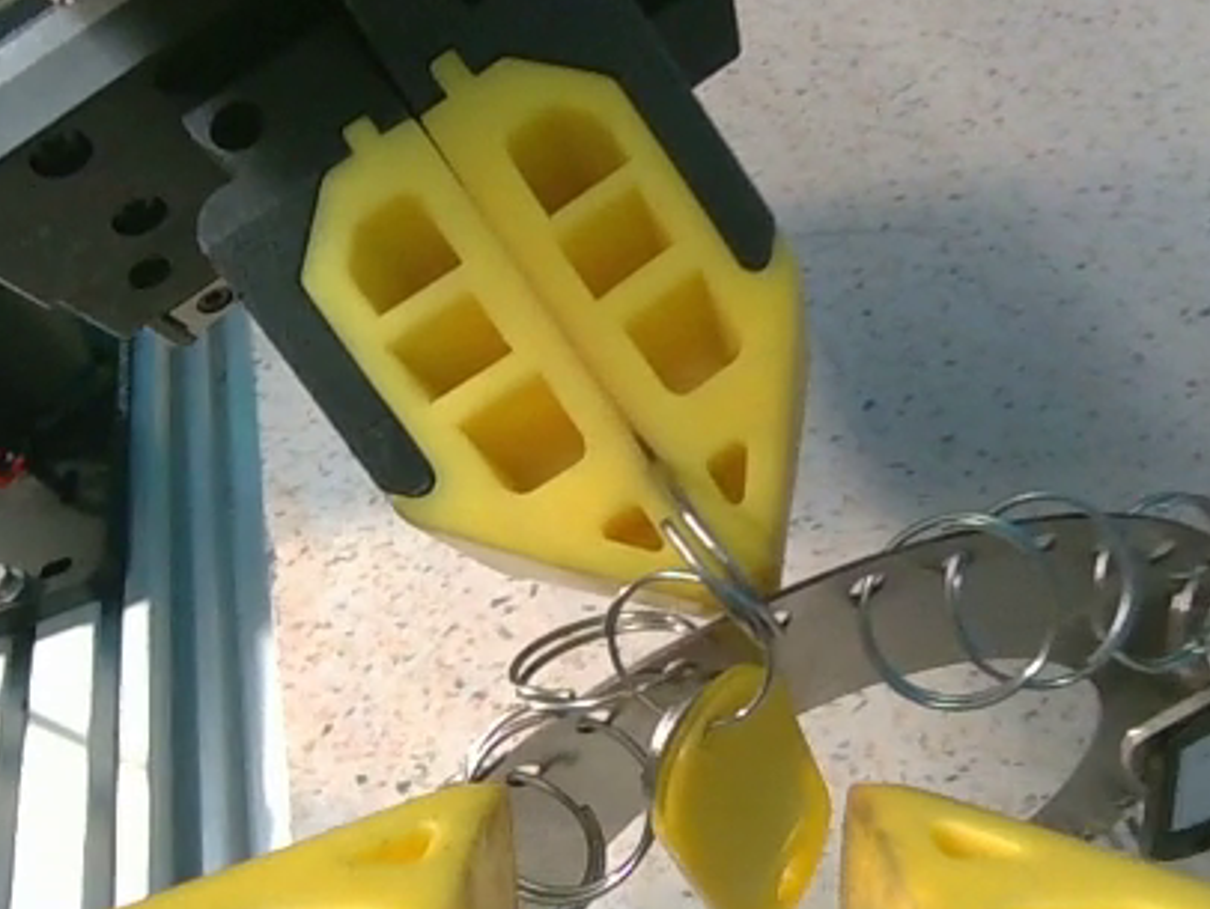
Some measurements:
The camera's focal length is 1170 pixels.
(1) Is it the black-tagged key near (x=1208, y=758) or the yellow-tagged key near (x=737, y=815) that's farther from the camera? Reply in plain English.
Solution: Looking at the black-tagged key near (x=1208, y=758) and the yellow-tagged key near (x=737, y=815), the one further back is the black-tagged key.
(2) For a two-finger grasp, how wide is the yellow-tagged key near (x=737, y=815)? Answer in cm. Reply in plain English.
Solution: To grasp the yellow-tagged key near (x=737, y=815), the gripper must open about 1.9 cm.
